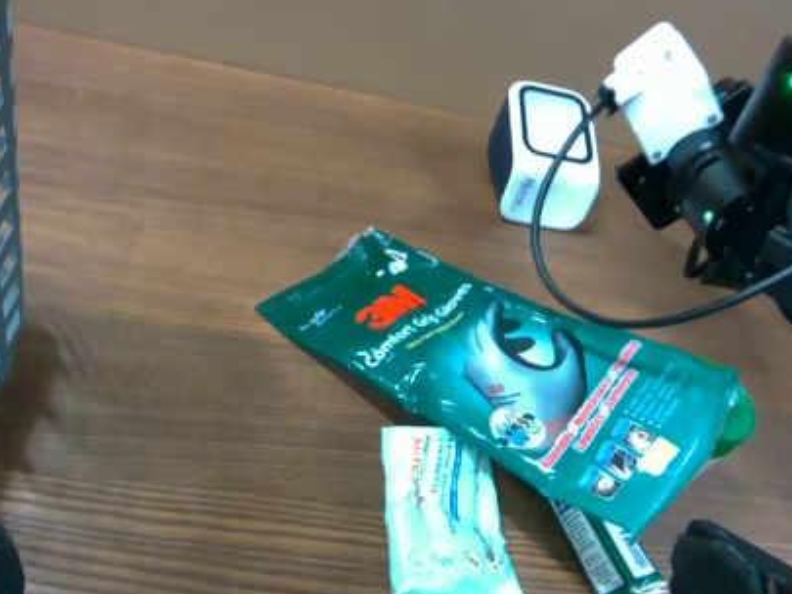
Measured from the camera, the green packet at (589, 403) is 14.7 inches away.
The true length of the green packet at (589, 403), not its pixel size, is 11.7 inches.
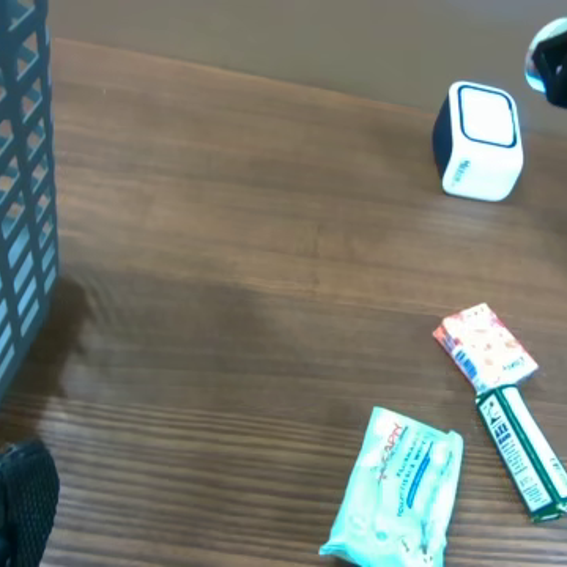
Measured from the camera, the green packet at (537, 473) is 14.3 inches away.
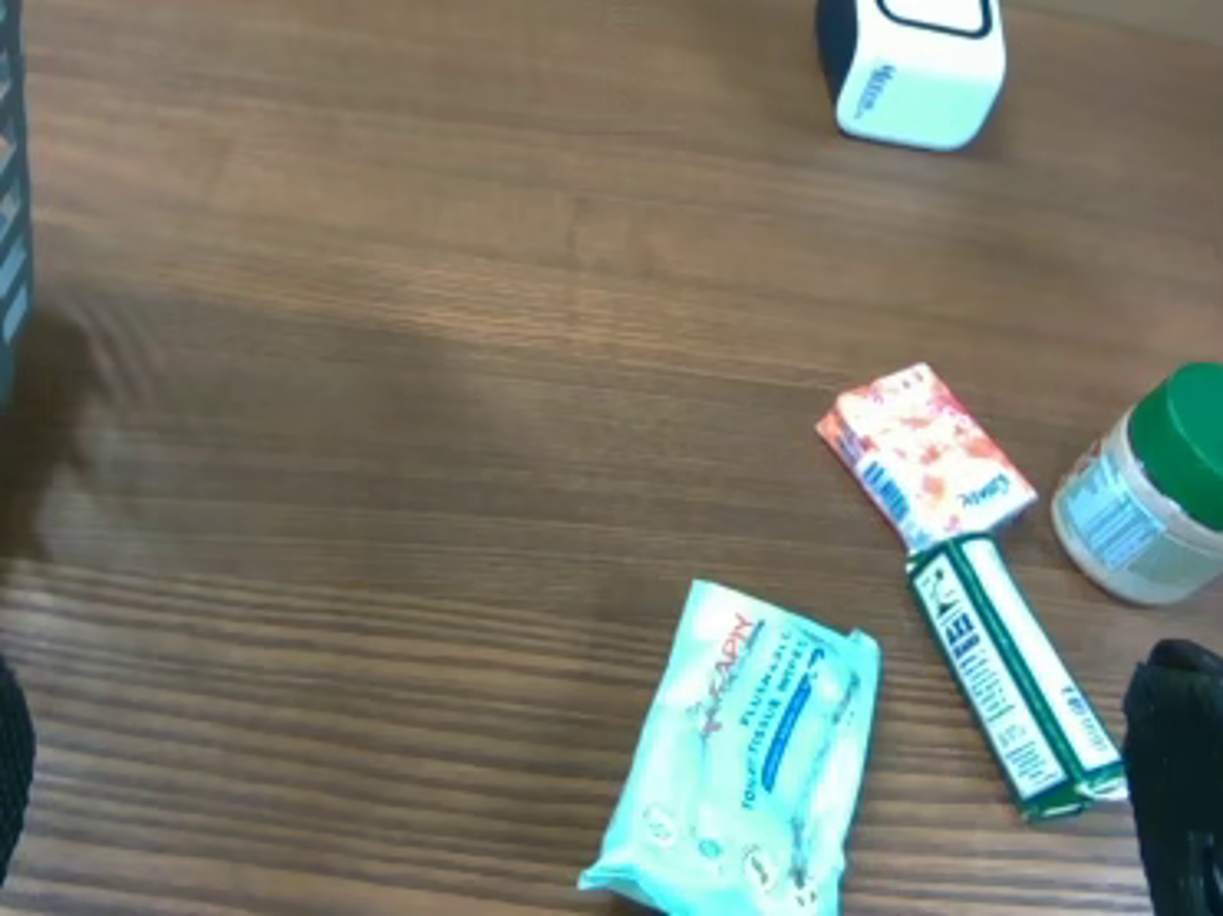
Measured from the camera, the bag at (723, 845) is 12.1 inches away.
